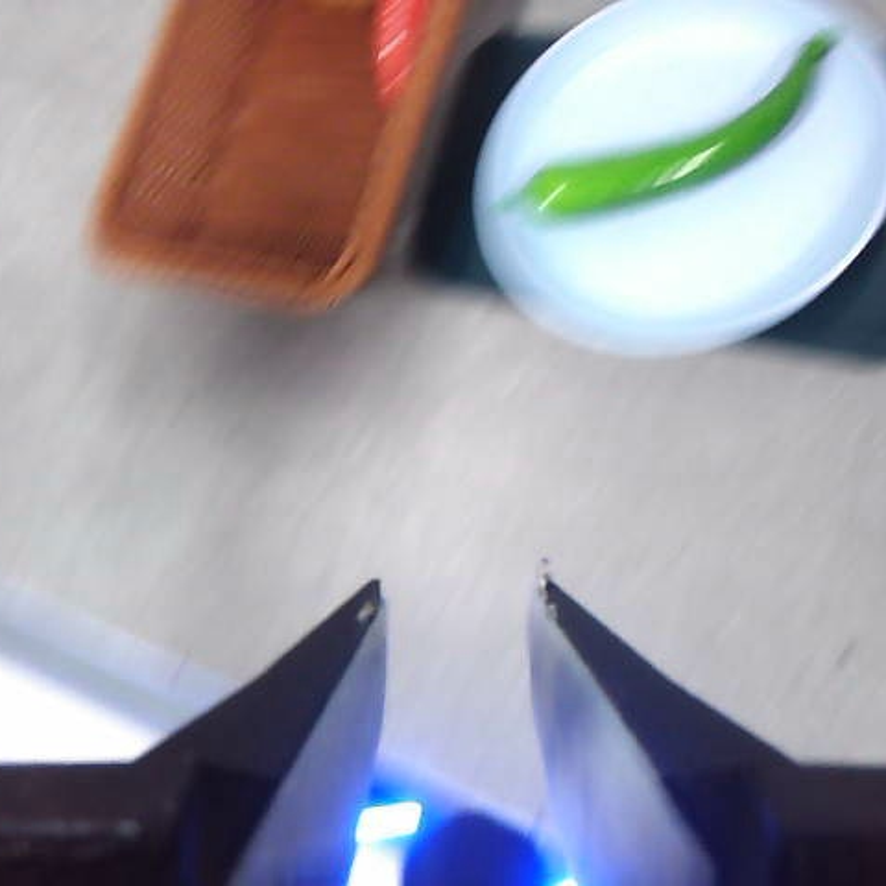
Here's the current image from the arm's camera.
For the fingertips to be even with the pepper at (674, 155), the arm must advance 0.325 metres.
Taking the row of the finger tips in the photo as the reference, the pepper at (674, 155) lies above it.
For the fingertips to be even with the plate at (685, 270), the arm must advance 0.319 metres.
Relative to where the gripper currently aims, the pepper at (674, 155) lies 0.105 metres right and 0.054 metres up.
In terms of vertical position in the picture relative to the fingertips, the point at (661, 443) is further up.
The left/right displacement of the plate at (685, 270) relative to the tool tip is 0.114 metres right.
